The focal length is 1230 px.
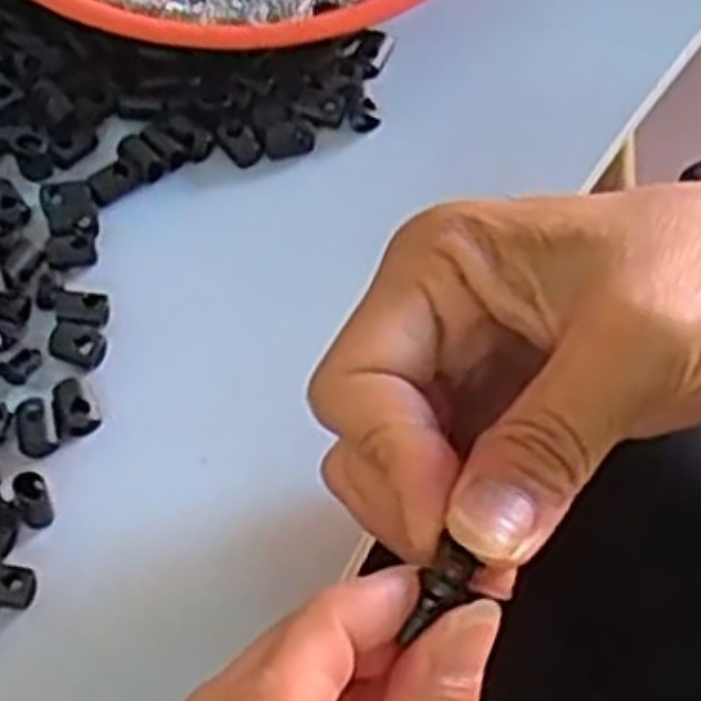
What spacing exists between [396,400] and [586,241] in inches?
2.06

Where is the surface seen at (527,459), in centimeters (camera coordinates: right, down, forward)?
(3.5, 2.2, 24.8)

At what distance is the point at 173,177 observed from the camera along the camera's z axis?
37.5 cm

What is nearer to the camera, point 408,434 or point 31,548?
point 408,434

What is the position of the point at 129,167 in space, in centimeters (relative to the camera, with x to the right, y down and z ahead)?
(-6.8, -5.6, 37.3)

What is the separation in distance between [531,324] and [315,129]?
0.471 ft

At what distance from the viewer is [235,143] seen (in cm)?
38.0

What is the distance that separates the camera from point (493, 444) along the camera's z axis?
0.252m

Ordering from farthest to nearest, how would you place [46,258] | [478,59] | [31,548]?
[478,59] → [46,258] → [31,548]

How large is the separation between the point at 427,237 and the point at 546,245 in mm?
26

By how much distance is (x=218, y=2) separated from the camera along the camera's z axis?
15.65 inches

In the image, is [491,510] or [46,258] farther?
[46,258]

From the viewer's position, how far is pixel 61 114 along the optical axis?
37.6 centimetres

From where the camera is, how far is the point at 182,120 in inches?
14.97

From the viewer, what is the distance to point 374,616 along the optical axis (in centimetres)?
23.0

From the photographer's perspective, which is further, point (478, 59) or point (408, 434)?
point (478, 59)

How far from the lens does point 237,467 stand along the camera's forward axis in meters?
0.332

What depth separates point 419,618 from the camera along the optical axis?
0.243 meters

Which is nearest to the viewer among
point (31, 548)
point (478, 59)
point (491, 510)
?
point (491, 510)

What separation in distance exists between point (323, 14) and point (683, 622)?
0.899 feet

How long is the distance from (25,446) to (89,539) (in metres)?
0.032

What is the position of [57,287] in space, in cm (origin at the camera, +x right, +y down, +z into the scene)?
(-8.4, -1.8, 34.9)
